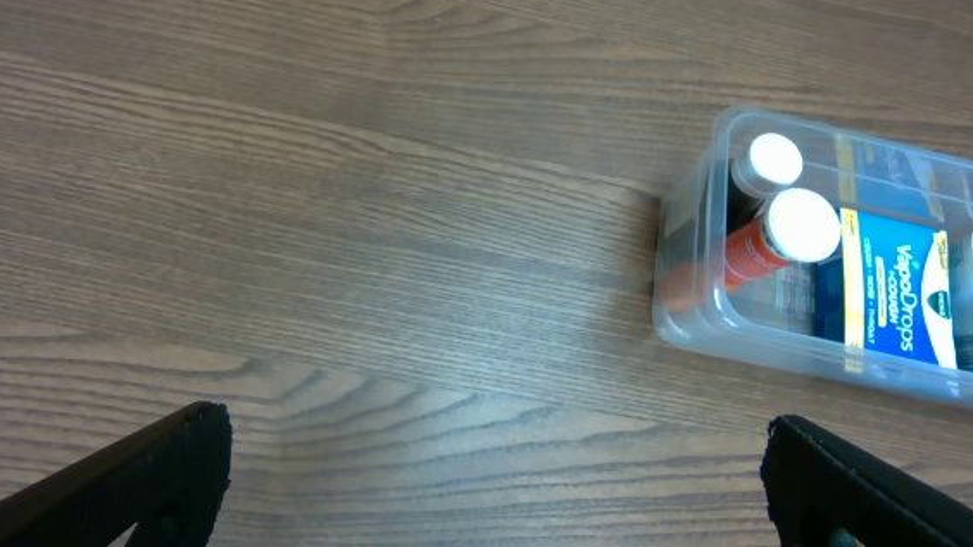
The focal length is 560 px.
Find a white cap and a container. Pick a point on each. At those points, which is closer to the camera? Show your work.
White cap: pixel (801, 218), depth ≈ 25.2 cm
Container: pixel (891, 178), depth ≈ 34.5 cm
Comparison: 25.2 < 34.5
Closer to the camera: white cap
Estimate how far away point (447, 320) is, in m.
0.351
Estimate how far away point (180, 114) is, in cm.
36.5
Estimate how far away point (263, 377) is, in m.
0.323
